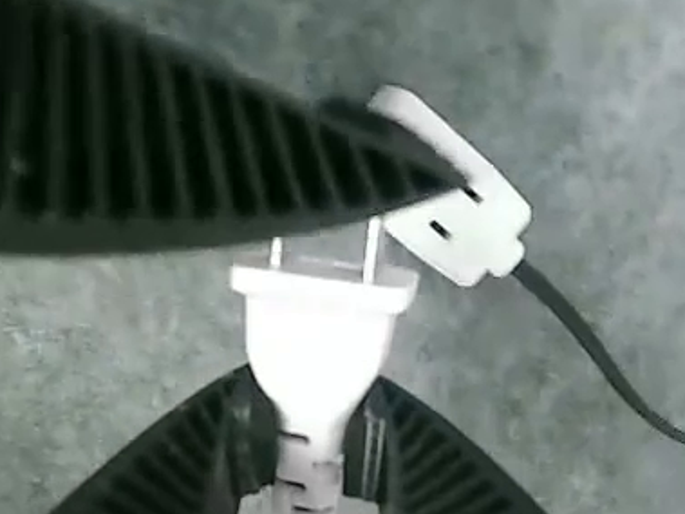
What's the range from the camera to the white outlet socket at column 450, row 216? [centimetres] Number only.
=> 20.3
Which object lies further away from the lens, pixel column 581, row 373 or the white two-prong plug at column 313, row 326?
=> pixel column 581, row 373
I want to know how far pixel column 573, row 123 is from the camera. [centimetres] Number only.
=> 22.3
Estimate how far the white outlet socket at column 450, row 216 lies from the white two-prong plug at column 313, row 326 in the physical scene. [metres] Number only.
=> 0.101
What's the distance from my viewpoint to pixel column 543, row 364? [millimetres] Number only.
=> 239
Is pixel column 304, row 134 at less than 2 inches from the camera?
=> No
